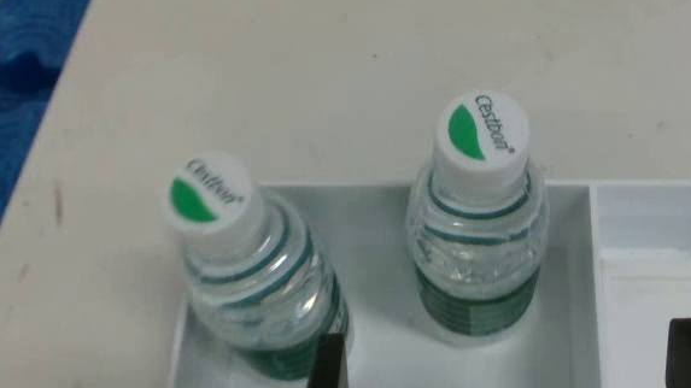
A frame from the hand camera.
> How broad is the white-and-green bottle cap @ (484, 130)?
Approx. 0.031 m
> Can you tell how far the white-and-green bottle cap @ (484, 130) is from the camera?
Approx. 0.243 m
